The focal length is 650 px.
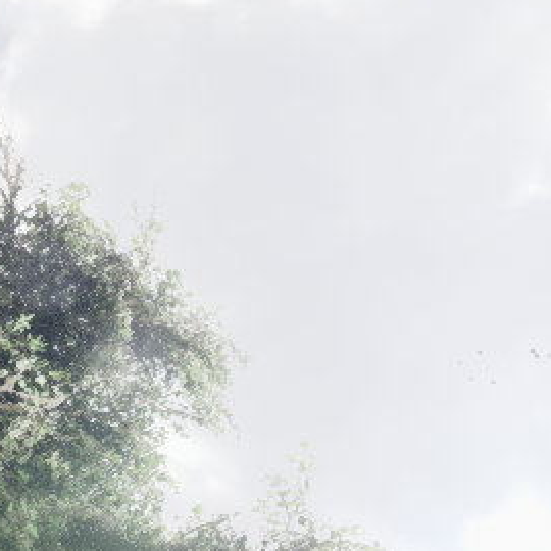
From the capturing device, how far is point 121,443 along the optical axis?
15.5 feet

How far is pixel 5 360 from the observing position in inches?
160

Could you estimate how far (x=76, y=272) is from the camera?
12.6 feet

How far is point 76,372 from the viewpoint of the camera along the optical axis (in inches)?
168
